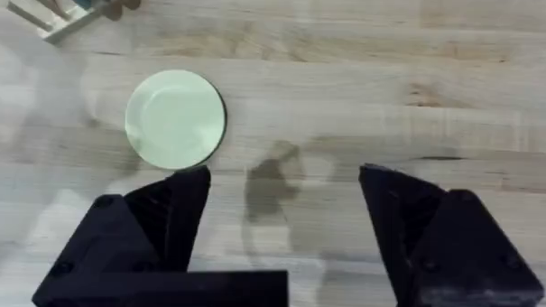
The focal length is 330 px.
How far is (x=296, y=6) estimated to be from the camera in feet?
1.257

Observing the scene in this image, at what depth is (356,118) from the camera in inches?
14.73

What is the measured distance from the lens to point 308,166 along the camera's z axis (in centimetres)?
37.6

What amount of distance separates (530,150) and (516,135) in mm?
22

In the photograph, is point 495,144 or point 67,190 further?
point 67,190

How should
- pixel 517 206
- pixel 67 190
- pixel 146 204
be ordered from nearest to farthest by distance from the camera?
pixel 146 204 → pixel 517 206 → pixel 67 190

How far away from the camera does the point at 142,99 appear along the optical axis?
0.391 m

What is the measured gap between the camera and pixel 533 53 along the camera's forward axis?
0.364 meters

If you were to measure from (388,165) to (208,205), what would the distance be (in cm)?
21.0

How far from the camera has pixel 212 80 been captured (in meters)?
0.387

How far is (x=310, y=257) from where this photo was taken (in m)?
0.373

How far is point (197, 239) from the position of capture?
0.382m

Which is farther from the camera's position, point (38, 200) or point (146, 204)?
point (38, 200)

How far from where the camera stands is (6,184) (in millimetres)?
398

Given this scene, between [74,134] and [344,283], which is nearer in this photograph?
[344,283]

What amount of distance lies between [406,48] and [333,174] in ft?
0.551

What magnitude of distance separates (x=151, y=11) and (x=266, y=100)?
175 millimetres

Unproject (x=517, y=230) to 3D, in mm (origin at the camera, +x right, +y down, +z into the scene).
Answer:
(271, 86, 358)

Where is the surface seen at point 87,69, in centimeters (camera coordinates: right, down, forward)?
(-21.9, -9.9, 39.7)

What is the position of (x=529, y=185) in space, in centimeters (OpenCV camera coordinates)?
(28.6, 3.6, 35.9)

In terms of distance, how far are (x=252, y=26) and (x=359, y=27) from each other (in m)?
0.125

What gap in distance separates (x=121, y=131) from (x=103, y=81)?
63 millimetres

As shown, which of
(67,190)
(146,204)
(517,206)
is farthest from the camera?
(67,190)
